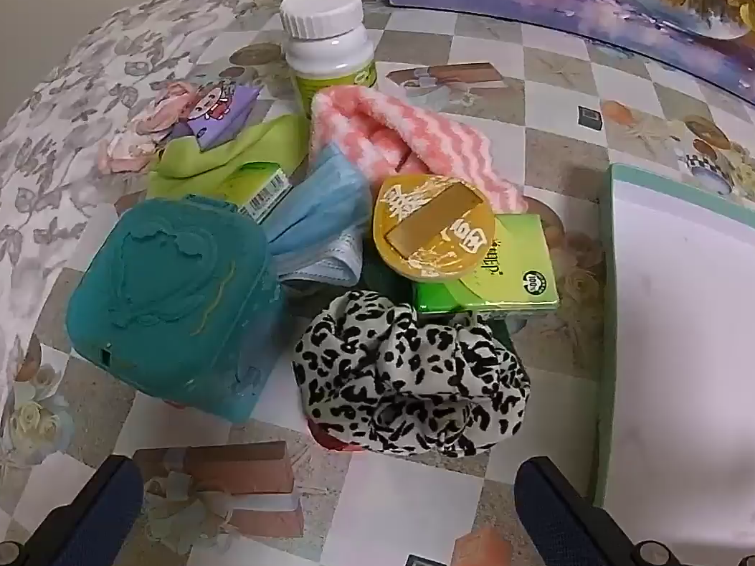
For this image, determine the depth of the blue face mask.
Answer: From where the picture was taken, the blue face mask is about 22.2 cm away.
For this image, determine the depth of the leopard-print scrunchie.
Answer: From where the picture was taken, the leopard-print scrunchie is about 15.3 cm away.
For this image, determine the depth of the pink zigzag cloth.
Answer: From where the picture was taken, the pink zigzag cloth is about 22.5 cm away.
will need to grip the leopard-print scrunchie, how wide is it
Answer: The breadth of the leopard-print scrunchie is about 5.6 cm.
